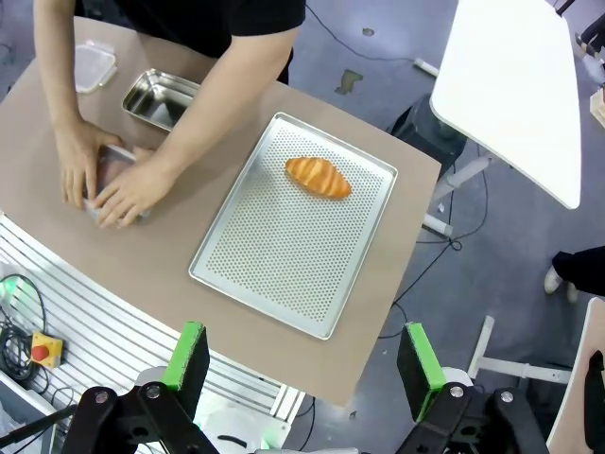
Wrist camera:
What's the camera's distance to the bread at (x=318, y=177)? Roughly is fine.
Its depth is about 27 inches.
Quick one: depth of the table at (x=122, y=265)? Roughly is fine.
Somewhere near 25 inches.
the surface at (x=409, y=35) vs the surface at (x=25, y=331), which is further away
I think the surface at (x=409, y=35).
How far would I have to move to get from the perforated tray at (x=284, y=265) to the bread at (x=318, y=177) in a straight line? Roughly is fine.
roughly 7 inches
Under 40 inches from the camera, the perforated tray at (x=284, y=265)? True or false?
True.
what is distance between the surface at (x=25, y=331) and the table at (x=122, y=265)
Roughly is fine.
Roughly 17 inches in a straight line.
